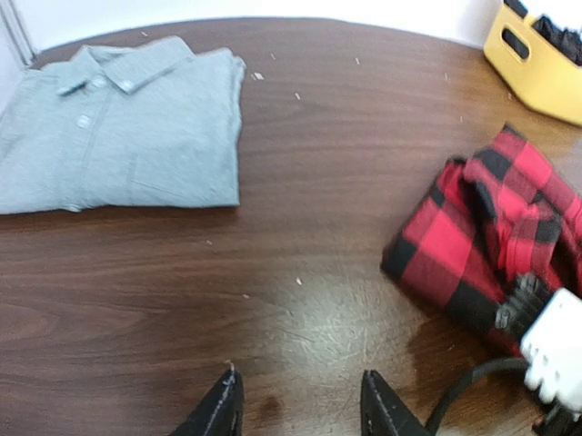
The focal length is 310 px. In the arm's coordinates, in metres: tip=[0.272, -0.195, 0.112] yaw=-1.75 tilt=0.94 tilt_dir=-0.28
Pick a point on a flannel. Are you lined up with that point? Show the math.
Flannel: at (497, 218)
Where the gripper would land, going straight down: (278, 384)
Offset right in the picture ≈ 0.160 m
Offset up in the picture ≈ 0.108 m
Picture right, in the arm's axes = (cos(yaw), sin(yaw)) = (cos(-1.75), sin(-1.75)) = (-0.178, -0.984)
Picture up, in the arm's axes = (-sin(yaw), cos(yaw)) = (0.984, -0.178)
Move = offset right × picture right + offset up × picture up = 0.160 × (-0.178, -0.984) + 0.108 × (0.984, -0.178) = (0.078, -0.177) m
New position = tip + move = (0.272, -0.195) + (0.078, -0.177) = (0.350, -0.372) m
Length of the move = √(0.078² + (-0.177)²) = 0.193 m
Lined up (within 0.02 m)? 0.193 ≥ 0.02, so no
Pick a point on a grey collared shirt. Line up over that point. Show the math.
Grey collared shirt: at (110, 126)
Where the gripper would land, going straight down: (278, 384)
Offset right in the picture ≈ -0.155 m
Offset up in the picture ≈ 0.177 m
Picture right, in the arm's axes = (cos(yaw), sin(yaw)) = (cos(-1.75), sin(-1.75)) = (-0.178, -0.984)
Picture up, in the arm's axes = (-sin(yaw), cos(yaw)) = (0.984, -0.178)
Move = offset right × picture right + offset up × picture up = -0.155 × (-0.178, -0.984) + 0.177 × (0.984, -0.178) = (0.202, 0.121) m
New position = tip + move = (0.272, -0.195) + (0.202, 0.121) = (0.474, -0.074) m
Length of the move = √(0.202² + 0.121²) = 0.235 m
Lined up already (within 0.02 m)? 0.235 ≥ 0.02, so no
